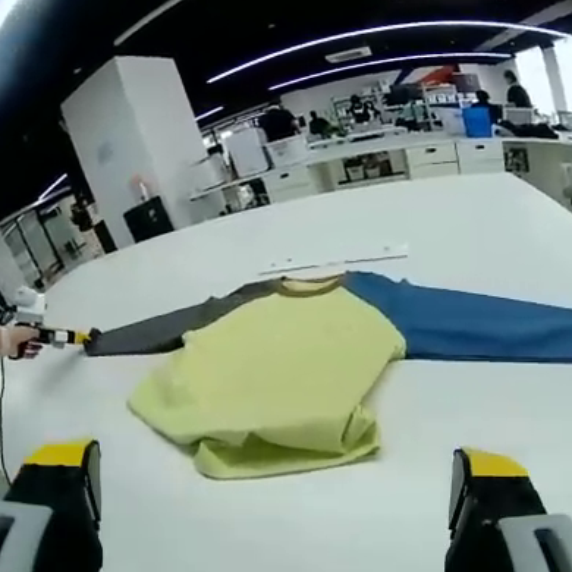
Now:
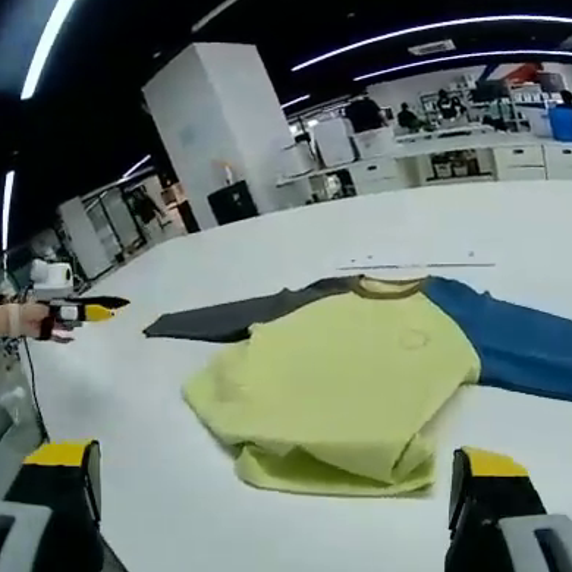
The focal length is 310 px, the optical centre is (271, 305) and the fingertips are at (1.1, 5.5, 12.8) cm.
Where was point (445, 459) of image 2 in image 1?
[387, 426]
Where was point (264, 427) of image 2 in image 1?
[216, 421]
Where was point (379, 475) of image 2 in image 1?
[330, 448]
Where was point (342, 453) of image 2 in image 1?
[293, 434]
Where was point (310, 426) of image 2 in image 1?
[259, 413]
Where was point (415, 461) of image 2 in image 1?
[360, 430]
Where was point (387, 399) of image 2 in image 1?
[325, 382]
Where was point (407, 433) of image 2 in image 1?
[349, 407]
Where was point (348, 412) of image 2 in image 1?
[290, 398]
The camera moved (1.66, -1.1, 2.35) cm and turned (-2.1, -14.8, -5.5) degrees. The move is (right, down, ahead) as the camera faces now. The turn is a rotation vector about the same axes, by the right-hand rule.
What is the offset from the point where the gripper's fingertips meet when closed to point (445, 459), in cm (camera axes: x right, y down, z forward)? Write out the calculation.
Same point in image 1: (387, 426)
Lens distortion: too large to triangulate
Estimated depth: about 19.6 cm
Right of the camera: about 13.9 cm
Down from the camera: about 12.4 cm
From the fingertips = (right, down, depth) - fingertips = (13.9, 12.4, 19.6) - (1.1, 5.5, 12.8) = (12.8, 6.9, 6.8) cm
Would closing now pinch that exact spot? no
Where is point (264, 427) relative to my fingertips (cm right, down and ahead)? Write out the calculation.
Same point in image 1: (216, 421)
Lens distortion: too large to triangulate
Estimated depth: about 26.9 cm
Right of the camera: about -0.6 cm
Down from the camera: about 11.3 cm
From the fingertips = (right, down, depth) - fingertips = (-0.6, 11.3, 26.9) - (1.1, 5.5, 12.8) = (-1.7, 5.8, 14.1) cm
Would closing now pinch that exact spot? no
